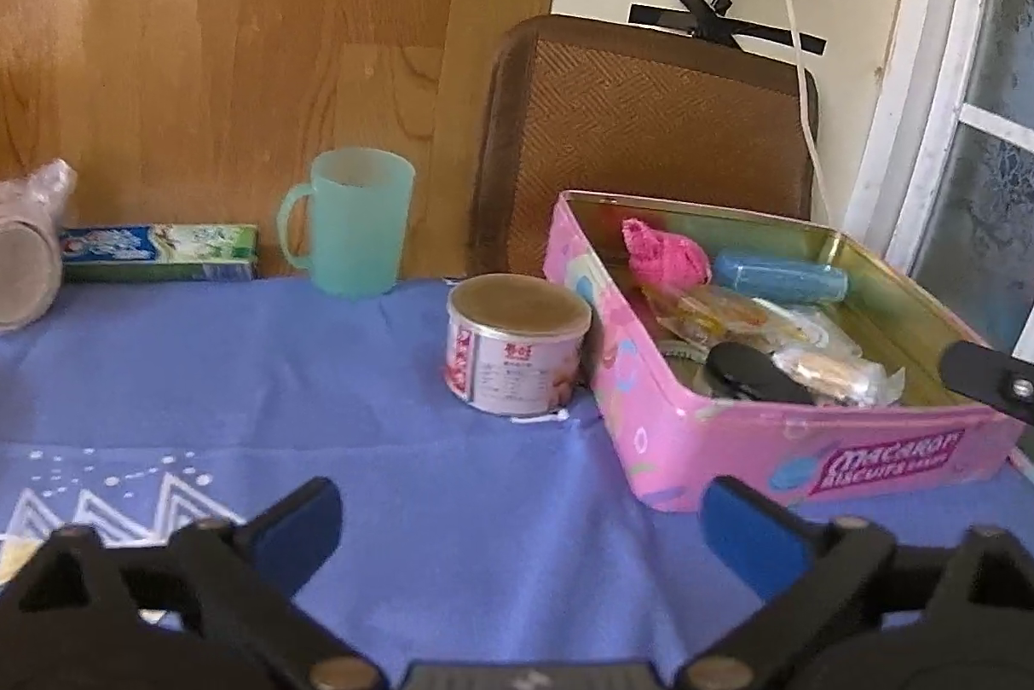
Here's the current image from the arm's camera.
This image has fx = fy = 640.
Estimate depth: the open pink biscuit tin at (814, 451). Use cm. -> approximately 29.1 centimetres
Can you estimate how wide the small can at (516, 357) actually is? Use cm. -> approximately 7.6 centimetres
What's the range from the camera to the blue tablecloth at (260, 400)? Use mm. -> approximately 334 millimetres
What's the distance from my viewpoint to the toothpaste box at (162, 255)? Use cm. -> approximately 43.2 centimetres
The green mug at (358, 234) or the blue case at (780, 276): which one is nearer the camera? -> the green mug
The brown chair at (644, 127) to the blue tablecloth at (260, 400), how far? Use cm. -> approximately 39.3 centimetres
